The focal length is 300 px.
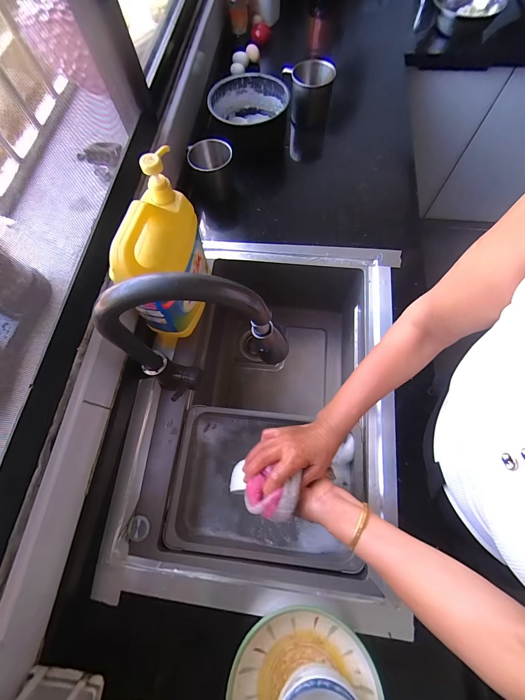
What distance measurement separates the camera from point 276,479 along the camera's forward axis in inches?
16.00

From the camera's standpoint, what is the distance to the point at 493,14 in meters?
0.946

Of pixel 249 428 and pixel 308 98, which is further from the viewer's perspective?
pixel 308 98

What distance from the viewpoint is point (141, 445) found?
0.566m

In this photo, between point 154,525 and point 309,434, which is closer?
point 309,434

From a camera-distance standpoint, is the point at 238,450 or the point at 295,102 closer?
the point at 238,450

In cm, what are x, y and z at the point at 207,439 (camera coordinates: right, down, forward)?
(-11.4, 18.6, 61.3)

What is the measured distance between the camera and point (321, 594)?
470mm

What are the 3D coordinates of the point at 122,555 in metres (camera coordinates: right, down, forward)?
(-0.235, 0.346, 0.497)

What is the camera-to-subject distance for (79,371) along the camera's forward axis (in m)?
0.455

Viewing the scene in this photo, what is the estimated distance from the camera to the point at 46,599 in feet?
1.448

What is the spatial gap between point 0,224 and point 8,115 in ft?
1.181

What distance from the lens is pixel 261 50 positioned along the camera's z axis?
1033mm

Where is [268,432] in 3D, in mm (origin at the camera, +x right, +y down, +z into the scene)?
(10, 132, 473)

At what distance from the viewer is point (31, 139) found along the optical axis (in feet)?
2.193

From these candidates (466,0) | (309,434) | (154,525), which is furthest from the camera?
(466,0)

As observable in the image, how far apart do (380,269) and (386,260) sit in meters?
0.028

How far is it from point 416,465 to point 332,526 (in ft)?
0.746

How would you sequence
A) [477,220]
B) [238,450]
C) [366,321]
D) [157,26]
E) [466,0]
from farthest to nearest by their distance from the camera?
1. [477,220]
2. [466,0]
3. [157,26]
4. [366,321]
5. [238,450]

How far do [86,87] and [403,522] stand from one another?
1.038 metres

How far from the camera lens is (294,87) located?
0.786 metres

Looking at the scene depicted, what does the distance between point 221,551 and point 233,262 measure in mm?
603

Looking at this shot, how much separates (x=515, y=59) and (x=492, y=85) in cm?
9.0
